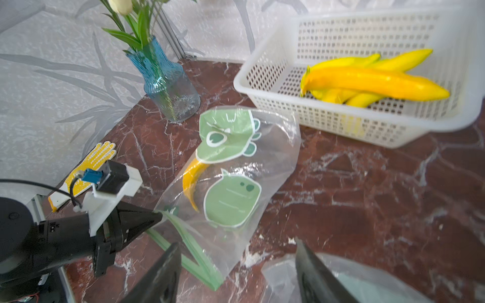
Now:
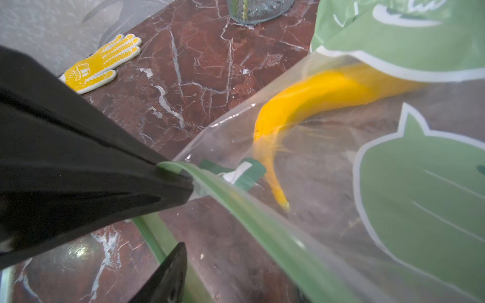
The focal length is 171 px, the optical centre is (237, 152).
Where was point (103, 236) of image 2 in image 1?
[123, 263]
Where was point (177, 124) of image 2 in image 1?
[149, 193]
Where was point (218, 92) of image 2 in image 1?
[168, 168]
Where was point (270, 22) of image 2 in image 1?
[189, 118]
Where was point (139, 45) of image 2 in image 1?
[114, 148]
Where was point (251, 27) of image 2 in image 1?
[180, 124]
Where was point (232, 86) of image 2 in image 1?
[174, 163]
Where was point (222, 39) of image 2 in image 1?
[166, 134]
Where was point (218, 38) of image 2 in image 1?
[163, 134]
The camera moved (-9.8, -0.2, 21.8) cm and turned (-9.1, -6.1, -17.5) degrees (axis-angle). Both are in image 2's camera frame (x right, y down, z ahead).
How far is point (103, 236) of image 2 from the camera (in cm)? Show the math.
Match in image 1: (123, 263)
Lens distortion: small, but non-square pixels can throw off triangulation
Estimated depth ≈ 17.5 cm
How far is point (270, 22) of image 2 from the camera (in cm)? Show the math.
Match in image 1: (189, 118)
Lens distortion: small, but non-square pixels can throw off triangulation
Estimated depth ≈ 28.9 cm
